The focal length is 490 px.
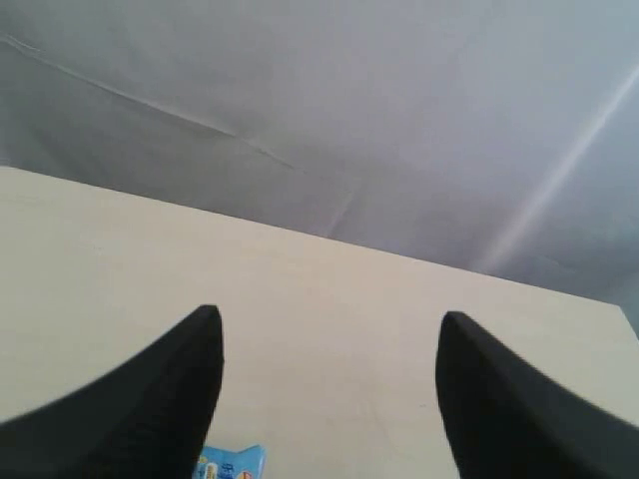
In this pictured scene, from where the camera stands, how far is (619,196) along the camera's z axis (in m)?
0.855

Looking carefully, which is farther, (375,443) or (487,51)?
(487,51)

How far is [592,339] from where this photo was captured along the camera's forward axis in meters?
0.615

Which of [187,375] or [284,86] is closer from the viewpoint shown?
[187,375]

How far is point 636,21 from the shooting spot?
644mm

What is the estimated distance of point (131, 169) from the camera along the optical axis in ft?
2.596

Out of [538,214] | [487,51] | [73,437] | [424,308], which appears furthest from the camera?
[538,214]

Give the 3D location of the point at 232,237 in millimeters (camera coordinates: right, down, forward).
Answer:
(-92, 17, 519)

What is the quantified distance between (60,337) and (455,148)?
0.611m

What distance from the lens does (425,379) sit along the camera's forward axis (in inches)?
18.86

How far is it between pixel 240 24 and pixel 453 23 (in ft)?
0.910

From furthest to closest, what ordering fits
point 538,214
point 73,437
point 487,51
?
point 538,214
point 487,51
point 73,437

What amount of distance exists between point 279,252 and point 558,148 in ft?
1.691

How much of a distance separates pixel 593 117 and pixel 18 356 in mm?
781

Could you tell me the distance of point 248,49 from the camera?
2.179 feet

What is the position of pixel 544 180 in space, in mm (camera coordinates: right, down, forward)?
(377, -68, 828)

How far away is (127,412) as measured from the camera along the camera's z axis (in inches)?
2.75

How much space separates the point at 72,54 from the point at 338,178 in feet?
1.382

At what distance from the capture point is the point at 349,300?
51.8 cm

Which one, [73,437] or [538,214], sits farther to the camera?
[538,214]

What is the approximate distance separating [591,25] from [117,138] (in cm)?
68.3

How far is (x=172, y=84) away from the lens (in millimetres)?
695

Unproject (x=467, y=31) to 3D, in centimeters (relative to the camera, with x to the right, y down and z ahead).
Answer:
(19.5, -24.9, 65.2)
